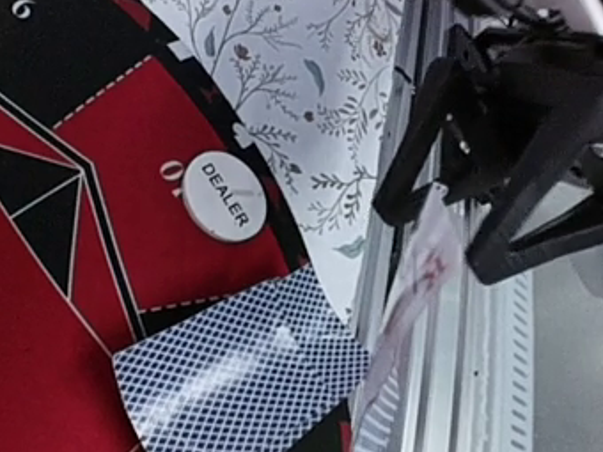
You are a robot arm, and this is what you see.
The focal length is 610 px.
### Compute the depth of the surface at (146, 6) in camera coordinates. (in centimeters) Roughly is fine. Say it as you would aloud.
Thirty-one centimetres

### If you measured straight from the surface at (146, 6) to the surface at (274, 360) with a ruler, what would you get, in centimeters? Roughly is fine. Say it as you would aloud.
Twenty centimetres

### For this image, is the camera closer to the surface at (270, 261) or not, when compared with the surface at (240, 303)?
Nope

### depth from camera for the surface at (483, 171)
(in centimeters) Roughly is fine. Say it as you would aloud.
Twenty-seven centimetres

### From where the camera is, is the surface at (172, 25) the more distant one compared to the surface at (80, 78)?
Yep

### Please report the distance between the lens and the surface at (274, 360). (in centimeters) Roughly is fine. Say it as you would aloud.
Twenty-five centimetres

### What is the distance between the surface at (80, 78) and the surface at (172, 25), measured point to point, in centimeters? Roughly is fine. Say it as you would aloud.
Eight centimetres

